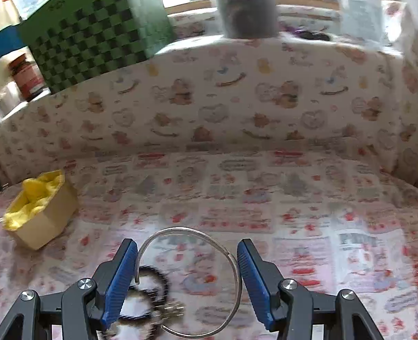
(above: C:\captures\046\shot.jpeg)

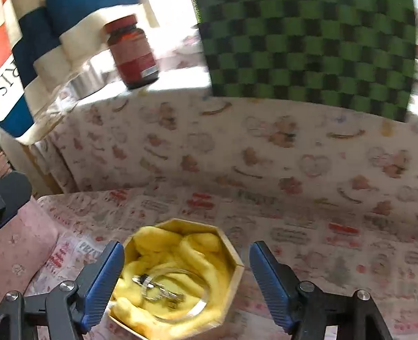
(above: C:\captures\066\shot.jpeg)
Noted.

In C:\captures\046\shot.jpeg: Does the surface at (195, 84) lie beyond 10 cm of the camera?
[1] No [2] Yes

2

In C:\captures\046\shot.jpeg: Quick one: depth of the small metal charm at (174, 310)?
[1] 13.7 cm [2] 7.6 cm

1

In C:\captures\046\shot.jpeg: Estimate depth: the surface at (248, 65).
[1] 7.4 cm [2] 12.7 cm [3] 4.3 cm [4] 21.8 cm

4

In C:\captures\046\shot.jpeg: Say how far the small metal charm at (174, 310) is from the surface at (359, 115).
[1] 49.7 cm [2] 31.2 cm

2

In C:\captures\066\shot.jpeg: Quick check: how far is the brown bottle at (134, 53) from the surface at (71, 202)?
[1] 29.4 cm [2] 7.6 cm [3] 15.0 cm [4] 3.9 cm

1

